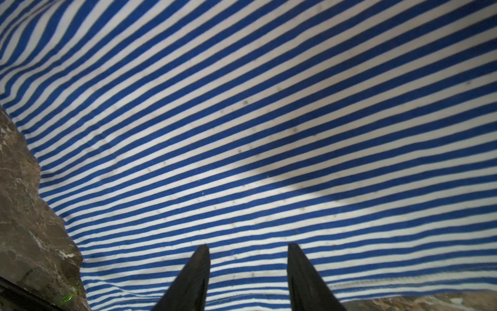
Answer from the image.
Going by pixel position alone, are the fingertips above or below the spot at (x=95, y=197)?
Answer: below
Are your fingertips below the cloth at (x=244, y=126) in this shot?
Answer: yes
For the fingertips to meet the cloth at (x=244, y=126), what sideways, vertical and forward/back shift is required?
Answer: left 4 mm, up 49 mm, forward 57 mm
